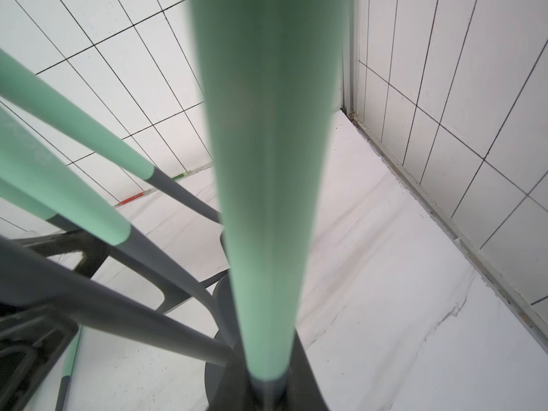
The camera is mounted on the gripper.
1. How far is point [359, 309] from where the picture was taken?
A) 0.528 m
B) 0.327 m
B
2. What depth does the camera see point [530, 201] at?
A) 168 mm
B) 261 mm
B
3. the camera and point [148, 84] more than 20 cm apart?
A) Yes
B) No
A
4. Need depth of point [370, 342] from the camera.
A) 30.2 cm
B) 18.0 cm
A
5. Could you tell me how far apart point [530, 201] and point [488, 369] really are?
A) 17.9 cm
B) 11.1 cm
A
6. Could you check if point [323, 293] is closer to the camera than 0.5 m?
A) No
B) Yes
B
